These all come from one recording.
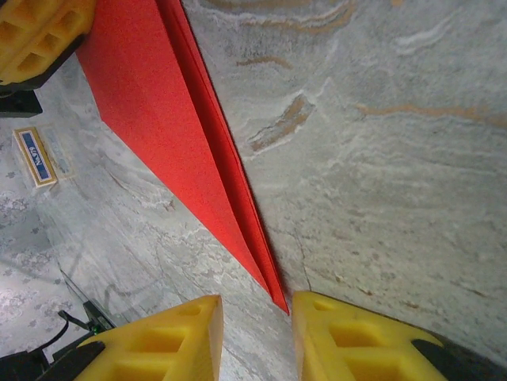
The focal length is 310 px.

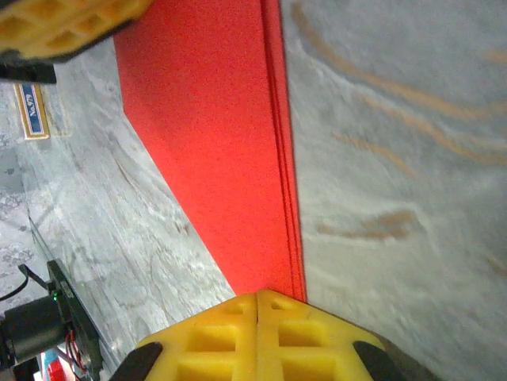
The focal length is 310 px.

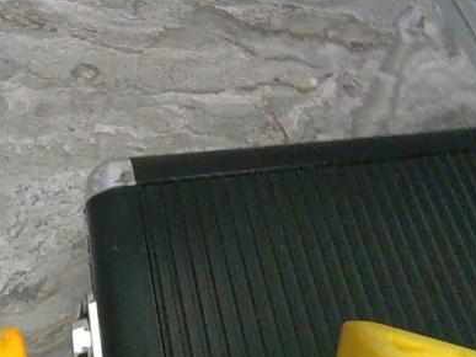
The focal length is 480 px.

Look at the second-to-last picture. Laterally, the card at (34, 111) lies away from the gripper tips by 20.3 cm left.
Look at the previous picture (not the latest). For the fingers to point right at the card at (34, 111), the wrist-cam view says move up.
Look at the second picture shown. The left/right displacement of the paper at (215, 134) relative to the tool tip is 1.3 cm left.
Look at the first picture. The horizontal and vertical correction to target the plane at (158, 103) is 3.6 cm left and 5.2 cm up.
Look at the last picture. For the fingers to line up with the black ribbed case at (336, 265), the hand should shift 4.6 cm right.
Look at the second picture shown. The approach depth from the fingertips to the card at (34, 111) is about 21.7 cm.
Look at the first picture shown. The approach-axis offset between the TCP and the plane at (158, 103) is 4.7 cm.
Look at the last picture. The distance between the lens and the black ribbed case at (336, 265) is 14.1 cm.
